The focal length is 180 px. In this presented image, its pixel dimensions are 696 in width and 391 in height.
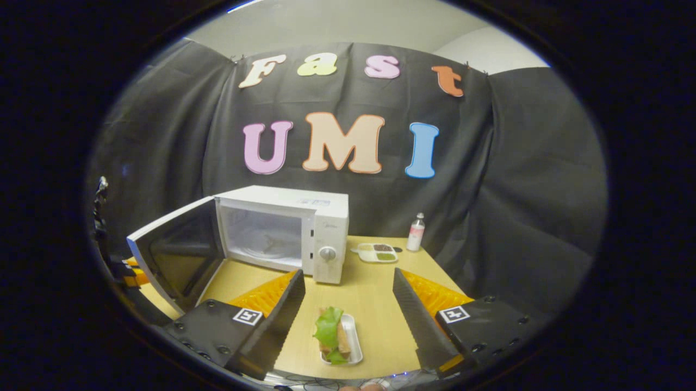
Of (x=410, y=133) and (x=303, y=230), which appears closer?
(x=303, y=230)

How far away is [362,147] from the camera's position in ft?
2.665

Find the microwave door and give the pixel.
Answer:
(176,253)

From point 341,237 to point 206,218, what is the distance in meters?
0.411

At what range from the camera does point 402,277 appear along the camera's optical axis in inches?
5.02

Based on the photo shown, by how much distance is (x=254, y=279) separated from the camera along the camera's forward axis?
42.9 centimetres

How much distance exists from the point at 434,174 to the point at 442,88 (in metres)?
0.615

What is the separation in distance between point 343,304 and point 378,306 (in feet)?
0.320

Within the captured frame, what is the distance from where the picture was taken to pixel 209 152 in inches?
29.83

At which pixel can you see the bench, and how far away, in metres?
[376,304], 0.405 metres

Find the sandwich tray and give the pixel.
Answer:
[340,339]

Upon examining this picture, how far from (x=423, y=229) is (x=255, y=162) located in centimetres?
91.0

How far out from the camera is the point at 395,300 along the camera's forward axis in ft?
1.380

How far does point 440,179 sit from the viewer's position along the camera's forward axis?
2.744ft

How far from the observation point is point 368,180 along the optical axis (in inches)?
33.31

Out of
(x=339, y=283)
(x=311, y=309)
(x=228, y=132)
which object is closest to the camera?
(x=311, y=309)

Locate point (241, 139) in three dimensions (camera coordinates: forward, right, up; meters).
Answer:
(0.767, -0.587, 0.367)

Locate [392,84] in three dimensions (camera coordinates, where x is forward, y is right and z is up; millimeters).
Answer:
(743, 238, 714)

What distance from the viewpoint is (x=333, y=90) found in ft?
2.454

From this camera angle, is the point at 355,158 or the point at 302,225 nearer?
the point at 302,225
